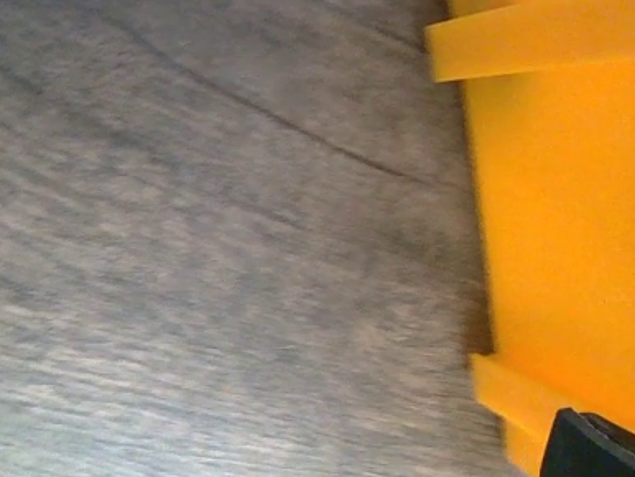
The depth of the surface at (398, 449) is 7.3 inches.
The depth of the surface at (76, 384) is 5.7 inches.
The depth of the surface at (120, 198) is 5.6 inches.
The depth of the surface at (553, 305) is 6.4 inches.
